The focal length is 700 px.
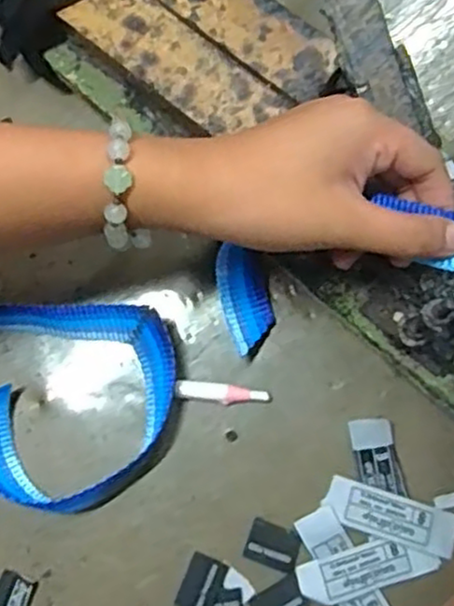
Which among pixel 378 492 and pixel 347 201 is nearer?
pixel 347 201

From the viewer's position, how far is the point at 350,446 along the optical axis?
345 millimetres

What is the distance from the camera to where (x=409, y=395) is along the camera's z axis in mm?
351

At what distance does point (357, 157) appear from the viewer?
0.27 m

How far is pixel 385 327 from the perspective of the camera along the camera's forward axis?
0.33 m

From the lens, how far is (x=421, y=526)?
0.34 m

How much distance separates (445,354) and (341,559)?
107 mm

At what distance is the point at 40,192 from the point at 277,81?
134 millimetres

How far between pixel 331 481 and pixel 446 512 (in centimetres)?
5.7

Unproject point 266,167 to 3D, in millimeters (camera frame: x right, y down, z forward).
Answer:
(16, -53, 267)

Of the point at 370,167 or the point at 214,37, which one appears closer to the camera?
the point at 370,167

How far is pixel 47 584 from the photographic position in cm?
35.3

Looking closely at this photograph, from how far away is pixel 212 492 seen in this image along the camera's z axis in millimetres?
352

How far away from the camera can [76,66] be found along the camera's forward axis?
0.37 meters

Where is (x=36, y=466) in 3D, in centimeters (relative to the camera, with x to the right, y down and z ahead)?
(-9.0, 7.7, 35.5)

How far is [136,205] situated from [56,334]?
11.9 cm

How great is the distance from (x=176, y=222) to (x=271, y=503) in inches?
6.03

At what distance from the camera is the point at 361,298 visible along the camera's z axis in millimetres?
337

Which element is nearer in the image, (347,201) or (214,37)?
(347,201)

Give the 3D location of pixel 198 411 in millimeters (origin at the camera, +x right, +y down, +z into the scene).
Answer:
(-13, 53, 357)

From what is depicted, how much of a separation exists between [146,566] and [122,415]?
71 mm
